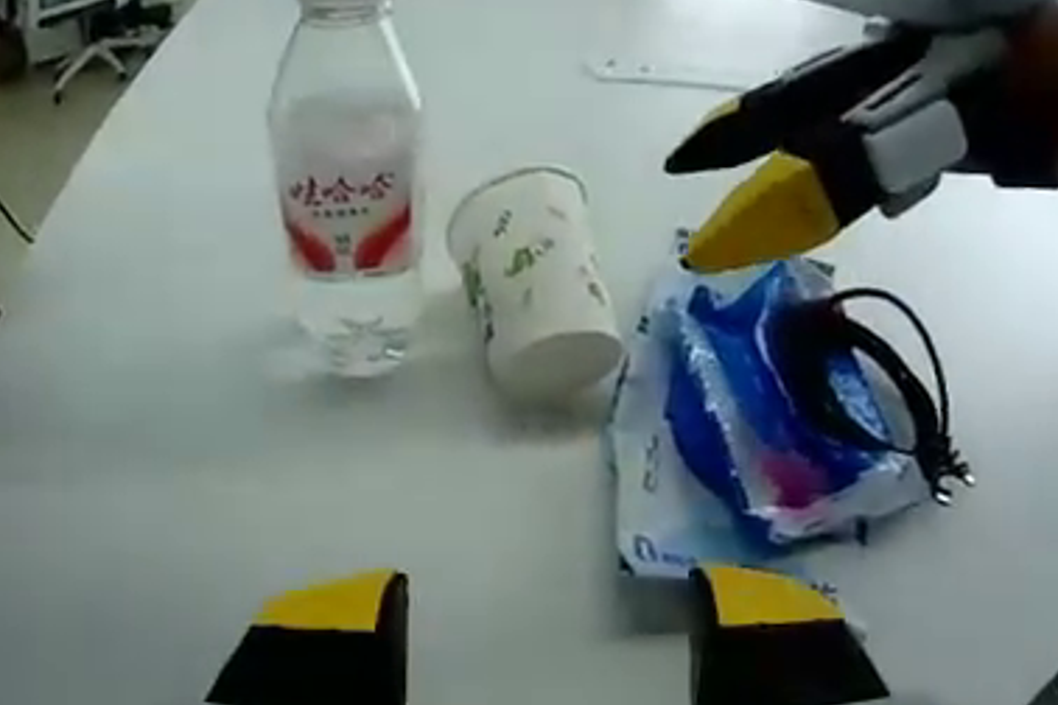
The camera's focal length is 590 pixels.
(1) Is the paper cup at pixel x=522, y=239's width under 1.2 in? (yes/no)
Solution: no
(2) So how long's the paper cup at pixel x=522, y=239? Measure in inches. Just the number.
Solution: 3.9
(3) What's the camera depth reading for the bottle at pixel x=342, y=99? Measure in inches. Just the number.
Solution: 6.3
